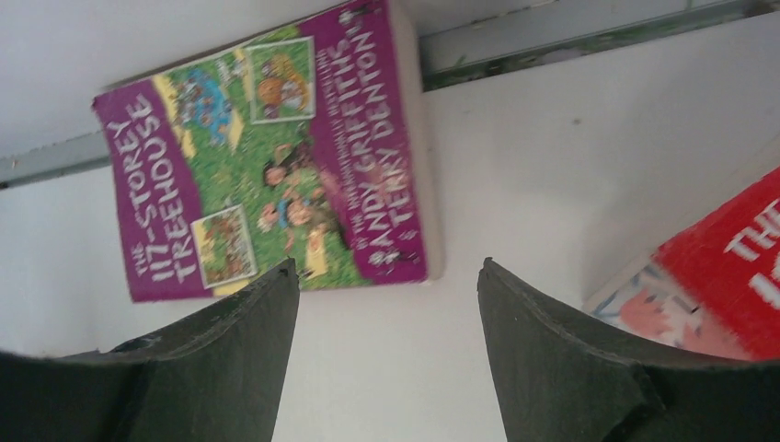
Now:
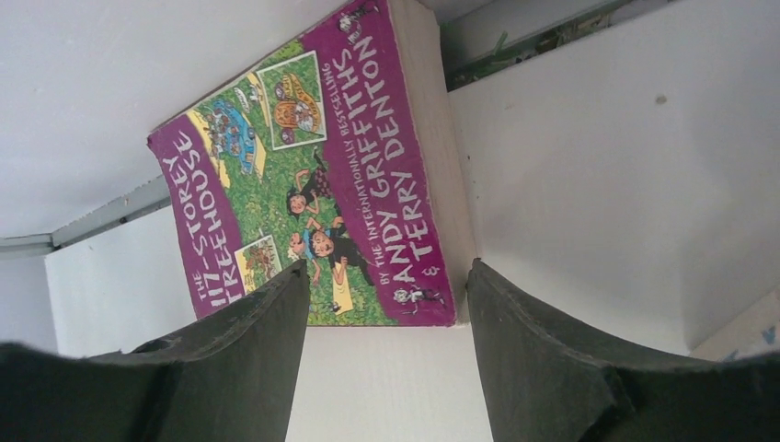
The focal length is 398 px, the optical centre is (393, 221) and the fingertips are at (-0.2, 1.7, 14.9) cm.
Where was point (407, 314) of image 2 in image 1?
[380, 274]
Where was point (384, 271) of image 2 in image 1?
[362, 237]
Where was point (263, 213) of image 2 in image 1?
[233, 183]
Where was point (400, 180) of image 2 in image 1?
[385, 157]
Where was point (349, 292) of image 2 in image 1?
[324, 257]
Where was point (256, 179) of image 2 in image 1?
[228, 150]
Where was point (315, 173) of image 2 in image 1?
[297, 147]
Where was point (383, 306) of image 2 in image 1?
[358, 268]
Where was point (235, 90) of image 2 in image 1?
[216, 63]
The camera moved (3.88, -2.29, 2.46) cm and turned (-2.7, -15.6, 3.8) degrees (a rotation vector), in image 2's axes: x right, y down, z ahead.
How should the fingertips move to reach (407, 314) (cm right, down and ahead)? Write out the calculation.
Match in image 1: (380, 274)
Lens distortion: small
Corrected for the turn = (380, 274) rotated by (2.7, 15.6, -3.8) degrees = (493, 253)
Shift in x = 493 − 407 = 86 px
Pixels from centre = 493 − 393 = 100 px
Depth = (focal length × move right − pixels from centre × move ahead) ÷ shift = (398 × 3.88 − 100 × 2.46) ÷ 86 = (1544.24 − 246) ÷ 86 = 1298.24 ÷ 86 = 15.1 cm
Right of the camera = (x − centre x) × depth ÷ focal length = (407 − 393) × 15.1 ÷ 398 = 0.5 cm
Down from the camera = (y − centre y) × depth ÷ focal length = (314 − 221) × 15.1 ÷ 398 = 3.5 cm
From the fingertips = (right, down, depth) − fingertips = (0.5, 3.5, 15.1) − (-0.2, 1.7, 14.9) = (0.7, 1.8, 0.2) cm
Between the fingers? maybe
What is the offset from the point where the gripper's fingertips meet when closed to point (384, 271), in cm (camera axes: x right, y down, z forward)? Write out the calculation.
Match in image 1: (362, 237)
Lens distortion: small
Corrected for the turn = (362, 237) rotated by (2.7, 15.6, -3.8) degrees = (472, 217)
Shift in x = 472 − 384 = 88 px
Pixels from centre = 472 − 393 = 79 px
Depth = (focal length × move right − pixels from centre × move ahead) ÷ shift = (398 × 3.88 − 79 × 2.46) ÷ 88 = (1544.24 − 194.34) ÷ 88 = 1349.9 ÷ 88 = 15.3 cm
Right of the camera = (x − centre x) × depth ÷ focal length = (384 − 393) × 15.3 ÷ 398 = -0.3 cm
Down from the camera = (y − centre y) × depth ÷ focal length = (271 − 221) × 15.3 ÷ 398 = 1.9 cm
From the fingertips = (right, down, depth) − fingertips = (-0.3, 1.9, 15.3) − (-0.2, 1.7, 14.9) = (-0.1, 0.2, 0.4) cm
Between the fingers? yes
